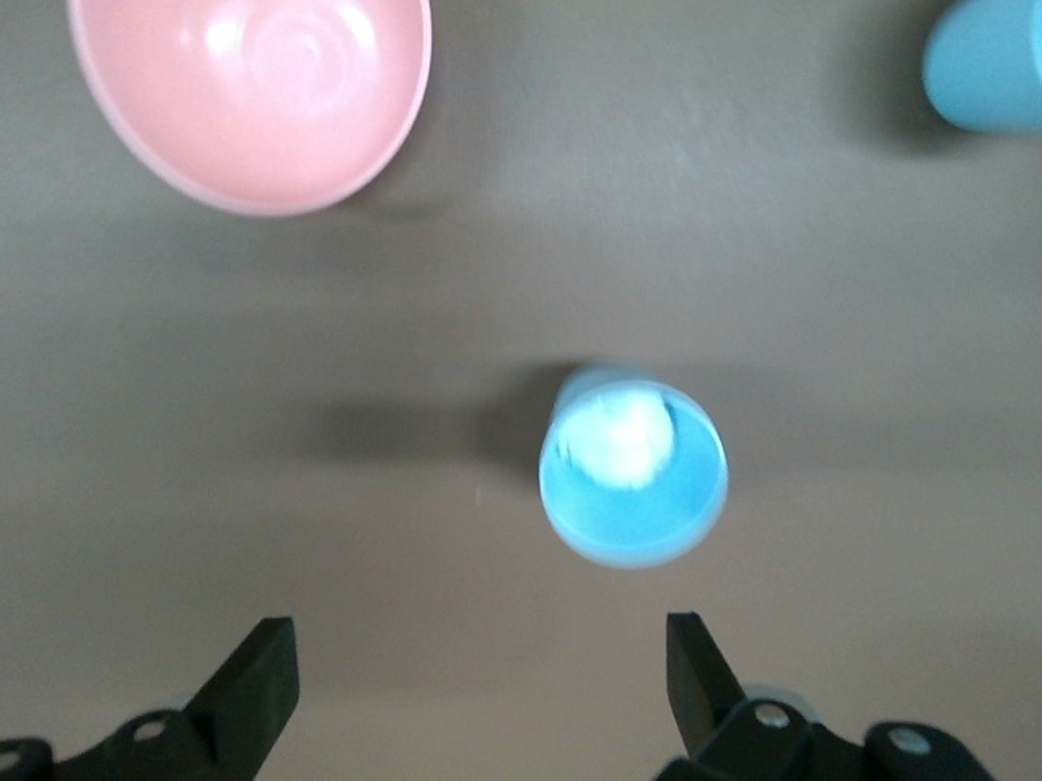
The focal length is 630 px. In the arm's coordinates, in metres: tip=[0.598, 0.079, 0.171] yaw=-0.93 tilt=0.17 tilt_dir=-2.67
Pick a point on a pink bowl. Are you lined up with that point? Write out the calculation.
Pink bowl: at (266, 106)
Where the gripper would land: (510, 410)
Error right in the image ≈ -0.108 m
Error up in the image ≈ 0.151 m
Image right, in the arm's axes = (cos(yaw), sin(yaw)) = (cos(-0.93), sin(-0.93)) = (0.598, -0.802)
Image up, in the arm's axes = (-sin(yaw), cos(yaw)) = (0.802, 0.598)
Move = error right × image right + error up × image up = -0.108 × (0.598, -0.802) + 0.151 × (0.802, 0.598) = (0.057, 0.177) m
New position = tip + move = (0.598, 0.079) + (0.057, 0.177) = (0.655, 0.256) m
Length of the move = √(0.057² + 0.177²) = 0.186 m
Lined up (within 0.02 m)? 0.186 ≥ 0.02, so no
